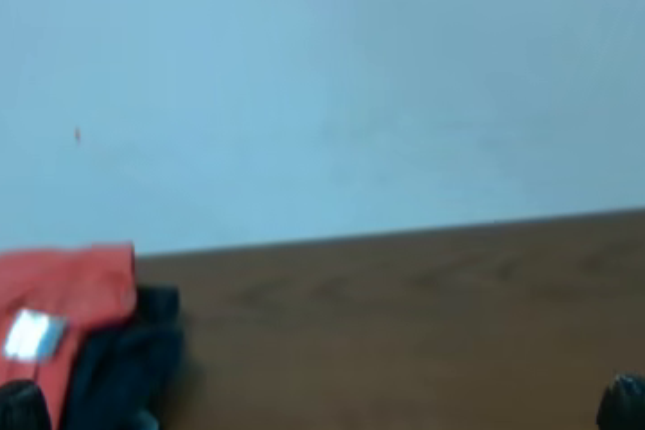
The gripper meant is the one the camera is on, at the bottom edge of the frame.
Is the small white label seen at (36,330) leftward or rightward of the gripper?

left

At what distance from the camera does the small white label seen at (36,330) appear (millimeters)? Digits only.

391

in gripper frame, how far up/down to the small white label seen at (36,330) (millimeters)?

177 down

